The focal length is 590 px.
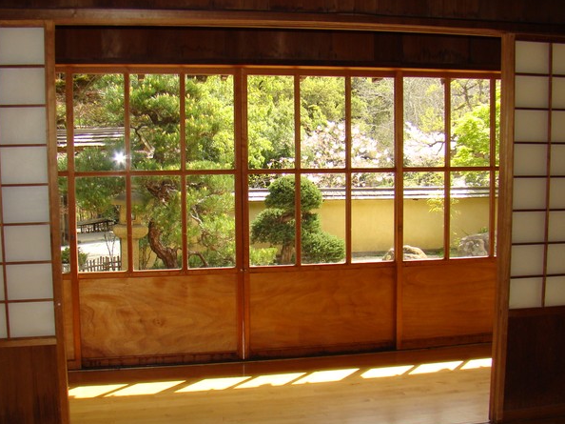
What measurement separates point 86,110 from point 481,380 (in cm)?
334

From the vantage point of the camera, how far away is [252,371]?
4.15 meters

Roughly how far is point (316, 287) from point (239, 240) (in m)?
0.69

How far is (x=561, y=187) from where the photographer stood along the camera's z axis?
3347 millimetres

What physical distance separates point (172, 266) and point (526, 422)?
100 inches

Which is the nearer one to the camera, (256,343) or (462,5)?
(462,5)

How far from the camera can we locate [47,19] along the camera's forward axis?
2.72 metres

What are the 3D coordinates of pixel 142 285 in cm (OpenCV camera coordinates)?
(-103, 54, 425)

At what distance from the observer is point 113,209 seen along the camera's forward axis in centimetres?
432

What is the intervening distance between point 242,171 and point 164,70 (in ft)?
3.02

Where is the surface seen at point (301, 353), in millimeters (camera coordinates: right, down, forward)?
(148, 1076, 4456)

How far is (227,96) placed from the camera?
4.36 m

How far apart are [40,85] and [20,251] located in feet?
2.61

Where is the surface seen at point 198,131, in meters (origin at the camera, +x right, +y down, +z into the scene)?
(-0.62, -0.59, 4.34)

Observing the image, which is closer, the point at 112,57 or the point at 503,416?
the point at 503,416

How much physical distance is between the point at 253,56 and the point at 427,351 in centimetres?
262

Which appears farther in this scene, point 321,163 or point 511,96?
point 321,163

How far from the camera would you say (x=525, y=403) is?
328 centimetres

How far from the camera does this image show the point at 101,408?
3.47 m

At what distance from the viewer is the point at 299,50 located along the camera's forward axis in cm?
433

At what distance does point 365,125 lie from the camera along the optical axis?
181 inches
